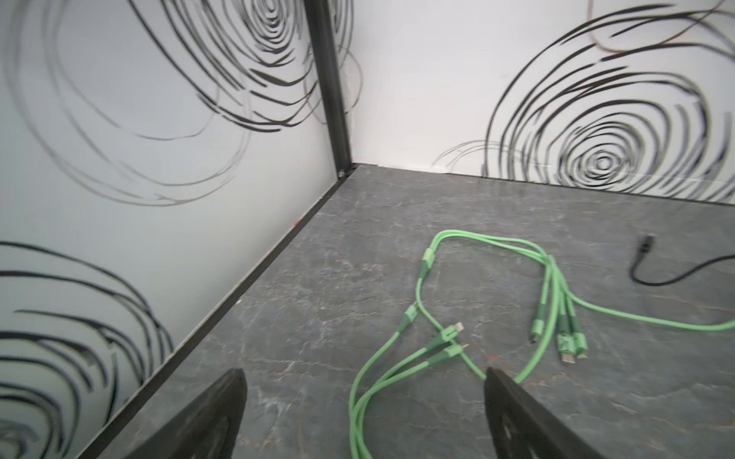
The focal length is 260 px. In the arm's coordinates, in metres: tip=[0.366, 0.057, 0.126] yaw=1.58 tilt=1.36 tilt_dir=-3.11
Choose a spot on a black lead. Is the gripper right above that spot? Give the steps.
Black lead: pixel (646, 242)
Where the gripper would land: below the image
Offset right in the image ≈ 0.303 m
Offset up in the image ≈ 0.166 m
Image right, in the arm's axes = (cos(yaw), sin(yaw)) = (cos(1.58), sin(1.58)) = (-0.009, 1.000)
Image up, in the arm's axes = (-sin(yaw), cos(yaw)) = (-1.000, -0.009)
Move = offset right × image right + offset up × image up = 0.303 × (-0.009, 1.000) + 0.166 × (-1.000, -0.009) = (-0.169, 0.302) m
Target = tip + move = (0.366, 0.057) + (-0.169, 0.302) = (0.197, 0.359) m
Length of the move = √((-0.169)² + 0.302²) = 0.346 m
Lined up (within 0.02 m)? 0.346 ≥ 0.02, so no
